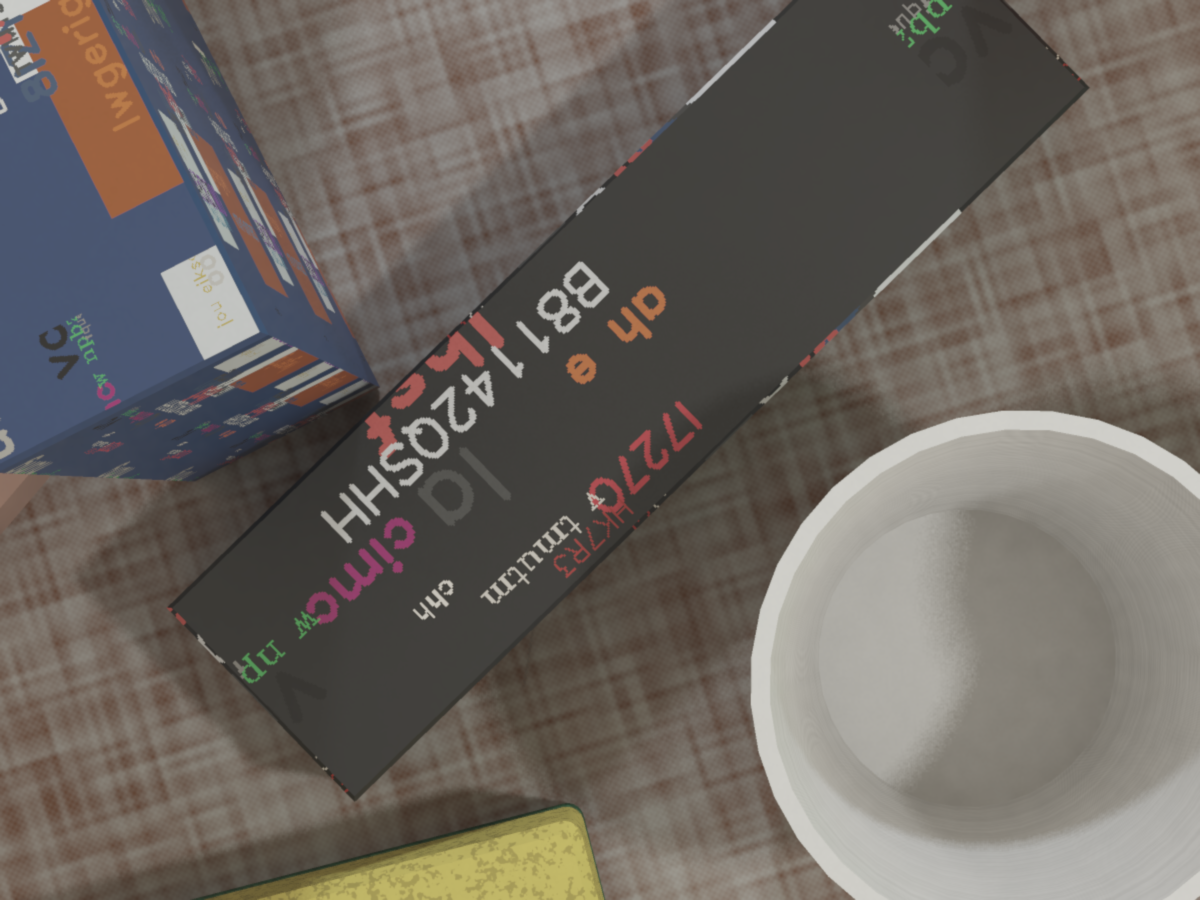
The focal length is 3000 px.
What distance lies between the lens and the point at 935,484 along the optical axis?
1.712 ft

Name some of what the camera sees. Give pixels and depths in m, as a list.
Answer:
- cup (992,667): 0.557 m

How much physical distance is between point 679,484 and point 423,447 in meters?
0.045

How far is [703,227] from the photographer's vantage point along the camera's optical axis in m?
0.528

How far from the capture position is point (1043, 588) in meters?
0.557

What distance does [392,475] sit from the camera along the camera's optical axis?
1.731 ft

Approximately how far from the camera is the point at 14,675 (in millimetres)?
562

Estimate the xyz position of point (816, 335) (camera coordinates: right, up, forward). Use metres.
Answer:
(0.038, 0.020, 0.528)

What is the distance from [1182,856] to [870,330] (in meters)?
0.124

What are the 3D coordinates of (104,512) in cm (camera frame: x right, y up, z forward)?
(-9.3, -1.2, 56.3)

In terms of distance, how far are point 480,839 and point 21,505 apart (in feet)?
0.353

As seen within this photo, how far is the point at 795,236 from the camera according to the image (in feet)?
1.732

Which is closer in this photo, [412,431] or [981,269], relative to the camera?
[412,431]

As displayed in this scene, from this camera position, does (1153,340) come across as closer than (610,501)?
No

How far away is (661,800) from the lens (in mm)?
561

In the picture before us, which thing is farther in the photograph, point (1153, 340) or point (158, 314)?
point (1153, 340)

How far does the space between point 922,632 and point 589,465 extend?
0.075 metres

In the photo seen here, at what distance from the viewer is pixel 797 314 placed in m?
0.528
